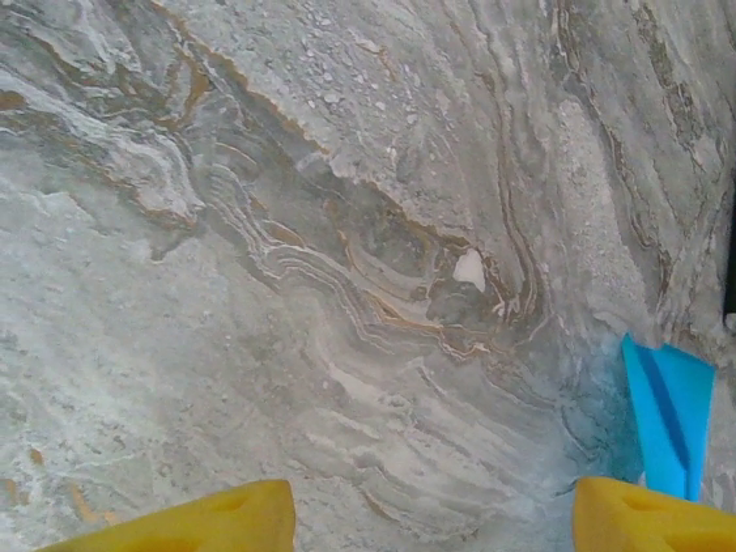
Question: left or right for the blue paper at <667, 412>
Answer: right

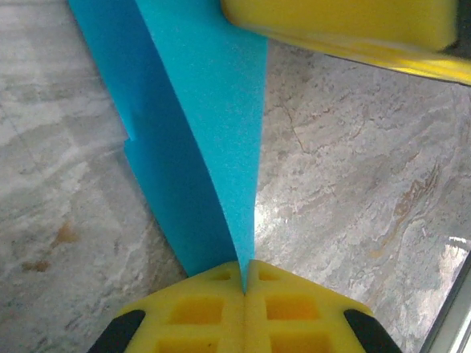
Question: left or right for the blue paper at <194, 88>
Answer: left

